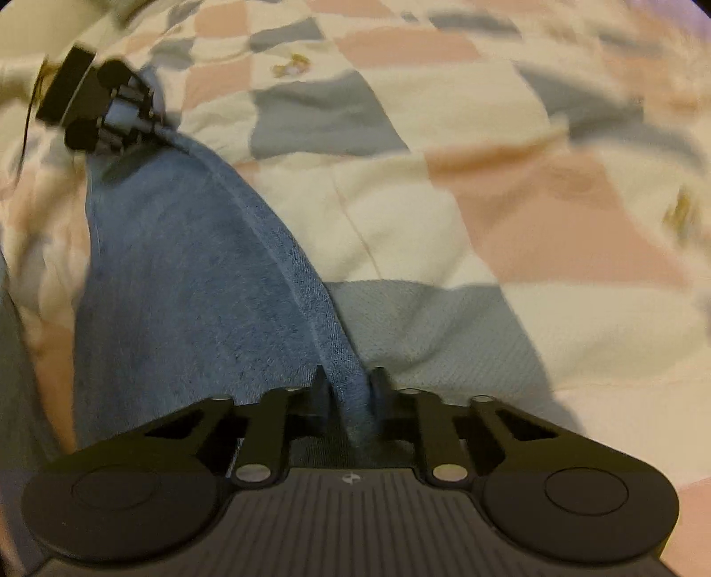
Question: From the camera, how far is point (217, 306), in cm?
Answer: 17.7 cm

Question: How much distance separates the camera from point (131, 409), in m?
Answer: 0.162 m

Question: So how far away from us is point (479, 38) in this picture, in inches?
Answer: 10.0 in

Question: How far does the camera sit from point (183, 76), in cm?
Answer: 38.0 cm

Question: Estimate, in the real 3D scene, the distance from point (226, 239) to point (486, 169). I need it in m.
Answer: 0.175 m

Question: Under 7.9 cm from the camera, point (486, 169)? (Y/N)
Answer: N

